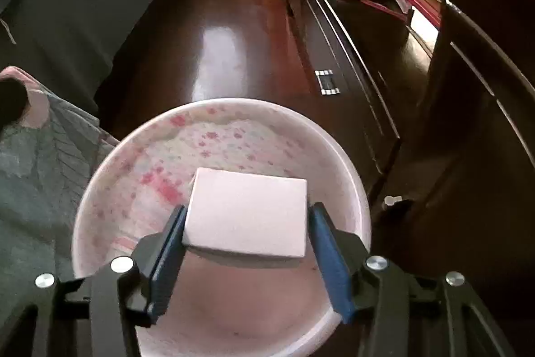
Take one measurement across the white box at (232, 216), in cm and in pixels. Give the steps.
Physical span ≈ 4.7 cm
Edge pixels: (187, 212), (306, 225)
Span in the image = √((306 − 187)² + (225 − 212)²) = 120 px
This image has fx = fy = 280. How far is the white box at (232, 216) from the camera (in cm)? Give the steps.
Depth = focal length × physical span / span in the image = 280 × 4.7 / 120 = 11.0 cm
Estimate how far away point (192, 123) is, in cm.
25.0
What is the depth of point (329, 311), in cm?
12.7
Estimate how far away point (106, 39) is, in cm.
83.5
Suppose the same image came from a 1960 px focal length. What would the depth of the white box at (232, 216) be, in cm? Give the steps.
Depth = focal length × physical span / span in the image = 1960 × 4.7 / 120 = 76.8 cm
